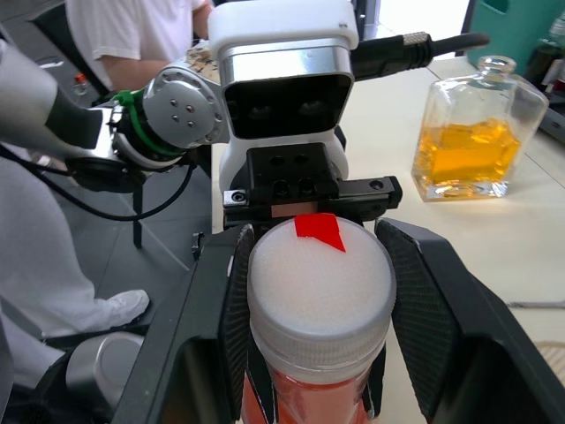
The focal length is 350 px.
Of the person at (x=132, y=34) and pixel (x=242, y=375), the camera is farther from the person at (x=132, y=34).
From the lens, the cap at (x=320, y=282) is about 8.4 centimeters away.
The distance from the camera to pixel (x=523, y=88) is 29.4 centimeters.
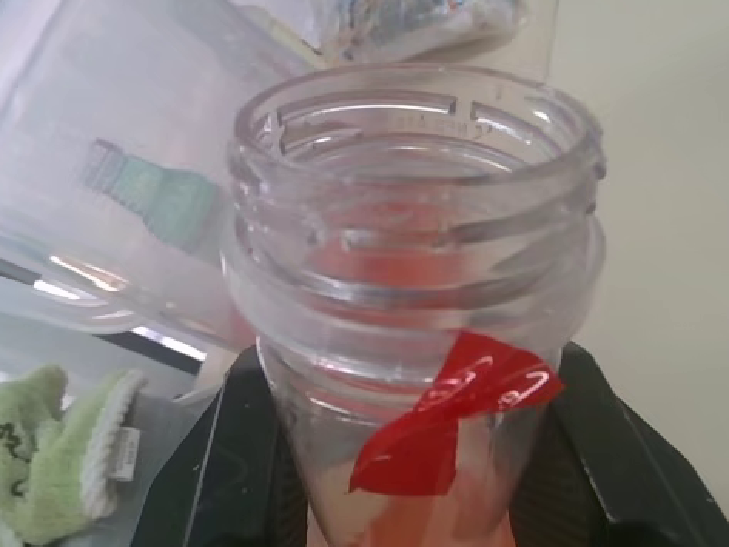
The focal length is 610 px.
Of pixel (x=16, y=293) and pixel (x=284, y=355), the camera is farther from pixel (x=16, y=293).
From the lens, pixel (x=116, y=523) is about 25.9 centimeters away.
The distance from the camera to pixel (x=239, y=10) is 31.0 centimeters.
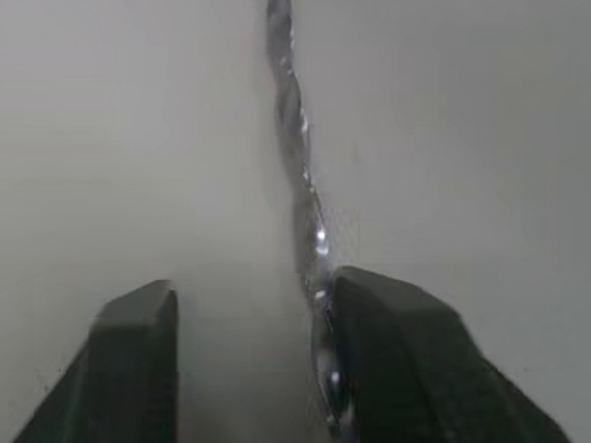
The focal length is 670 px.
From the lens, the twisted handle at (x=296, y=167) is about 10.6 centimeters away.
The distance from the camera to pixel (x=274, y=180) is 10.5 centimeters.
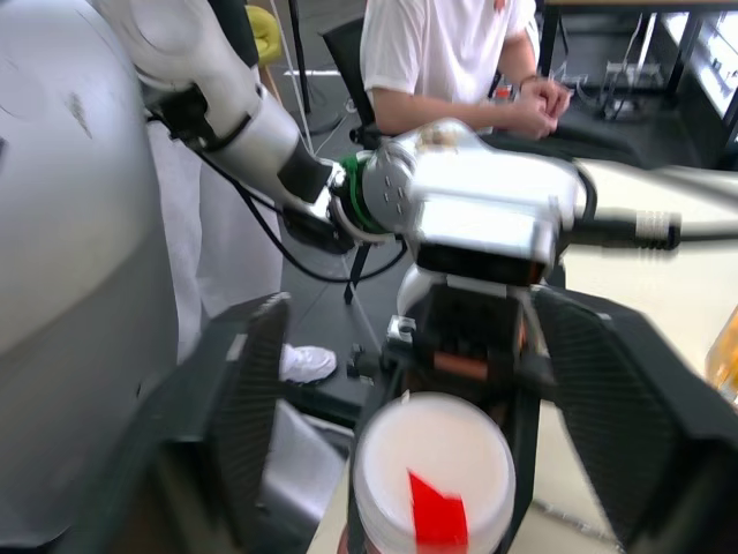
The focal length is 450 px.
From the lens, the person at (x=449, y=57) is about 93.3 centimeters away.
The distance from the camera to pixel (x=468, y=406) is 12.0 centimeters.
